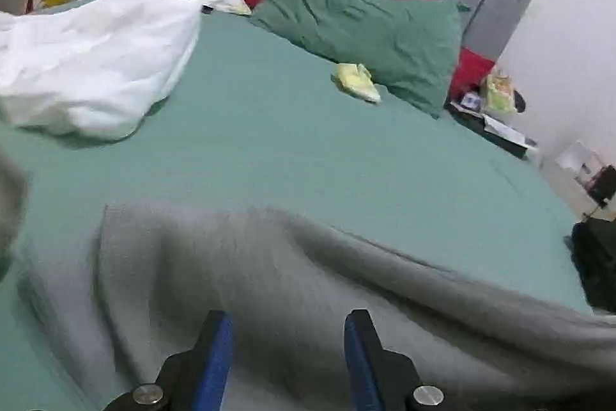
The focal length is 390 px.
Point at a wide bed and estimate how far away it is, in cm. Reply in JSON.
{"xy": [294, 157], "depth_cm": 47.1}
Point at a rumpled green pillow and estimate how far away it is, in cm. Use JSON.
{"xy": [358, 23], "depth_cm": 101.2}
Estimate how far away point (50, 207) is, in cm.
25.1
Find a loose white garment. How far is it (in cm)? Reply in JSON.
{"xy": [84, 68], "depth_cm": 32.5}
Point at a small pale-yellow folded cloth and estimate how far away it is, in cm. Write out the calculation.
Location: (358, 80)
Endpoints: (333, 72), (377, 88)
Size in the image = sqrt((377 - 333)^2 + (88 - 72)^2) = 47 px
Actual size: about 10.6 cm
Distance from the camera = focal length * actual size / size in the image = 390 * 10.6 / 47 = 88.0 cm
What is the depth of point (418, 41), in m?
0.99
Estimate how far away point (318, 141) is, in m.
0.54
